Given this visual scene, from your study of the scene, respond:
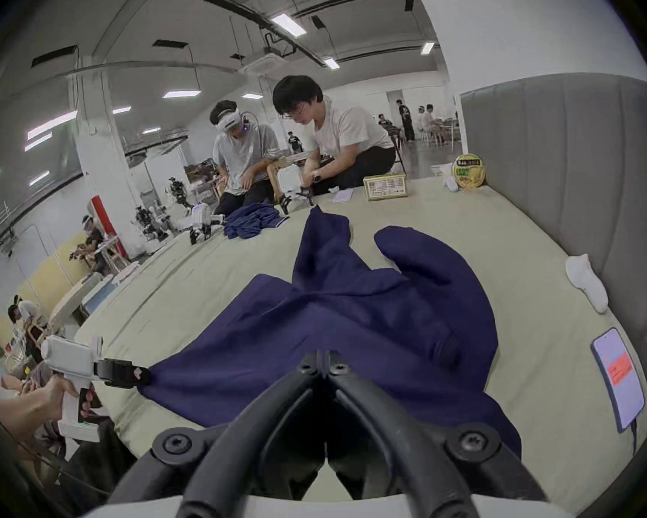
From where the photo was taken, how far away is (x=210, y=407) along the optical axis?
23.4cm

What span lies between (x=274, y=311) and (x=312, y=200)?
710 mm

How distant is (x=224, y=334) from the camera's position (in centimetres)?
35.8

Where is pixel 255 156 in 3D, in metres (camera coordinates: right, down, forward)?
(-0.488, -0.742, 1.387)

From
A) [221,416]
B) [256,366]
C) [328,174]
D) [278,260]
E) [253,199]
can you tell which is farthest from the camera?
[253,199]

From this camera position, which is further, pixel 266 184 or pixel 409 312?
pixel 266 184

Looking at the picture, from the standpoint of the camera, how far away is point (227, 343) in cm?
33.6

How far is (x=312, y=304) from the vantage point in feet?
1.145

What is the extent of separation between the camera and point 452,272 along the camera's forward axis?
0.310 metres

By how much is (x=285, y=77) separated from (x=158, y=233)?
3.607 metres

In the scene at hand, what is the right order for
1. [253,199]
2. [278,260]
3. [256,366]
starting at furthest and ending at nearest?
[253,199]
[278,260]
[256,366]

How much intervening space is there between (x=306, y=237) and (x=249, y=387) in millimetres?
353

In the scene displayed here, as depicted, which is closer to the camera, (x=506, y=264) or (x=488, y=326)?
(x=488, y=326)

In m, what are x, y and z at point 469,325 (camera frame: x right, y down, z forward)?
(0.199, 0.090, 0.240)

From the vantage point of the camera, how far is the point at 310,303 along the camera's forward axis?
1.162 feet

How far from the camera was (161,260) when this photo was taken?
95.1 cm

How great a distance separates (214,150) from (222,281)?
1.388m

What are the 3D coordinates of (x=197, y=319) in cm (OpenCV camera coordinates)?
(-29.4, 14.1, 43.4)

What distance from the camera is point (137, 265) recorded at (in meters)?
1.276

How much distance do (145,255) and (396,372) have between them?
4.802 metres

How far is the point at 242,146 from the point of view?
1.338 metres

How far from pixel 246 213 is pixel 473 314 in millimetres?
909
